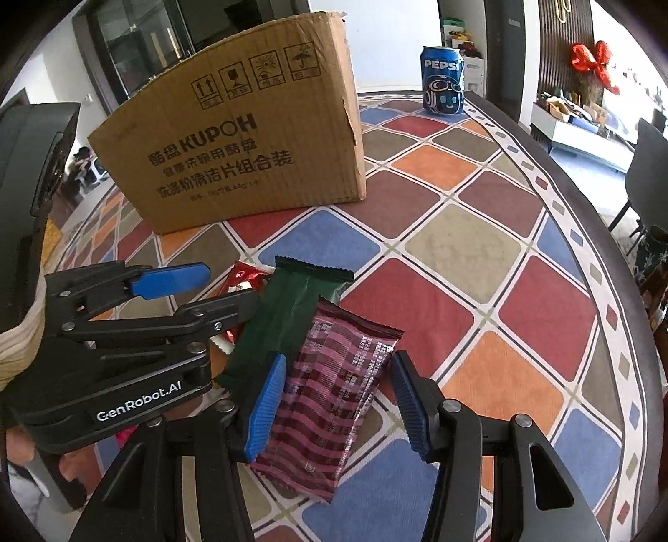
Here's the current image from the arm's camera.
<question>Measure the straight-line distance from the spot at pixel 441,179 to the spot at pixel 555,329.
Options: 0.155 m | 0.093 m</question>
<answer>0.155 m</answer>
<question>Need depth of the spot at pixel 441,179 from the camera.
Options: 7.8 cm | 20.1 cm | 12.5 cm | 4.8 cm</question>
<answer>20.1 cm</answer>
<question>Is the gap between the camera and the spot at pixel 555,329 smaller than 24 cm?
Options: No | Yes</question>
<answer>Yes</answer>
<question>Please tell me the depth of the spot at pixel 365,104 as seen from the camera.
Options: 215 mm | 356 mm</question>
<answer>356 mm</answer>
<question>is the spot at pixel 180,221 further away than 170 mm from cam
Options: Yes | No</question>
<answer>Yes</answer>
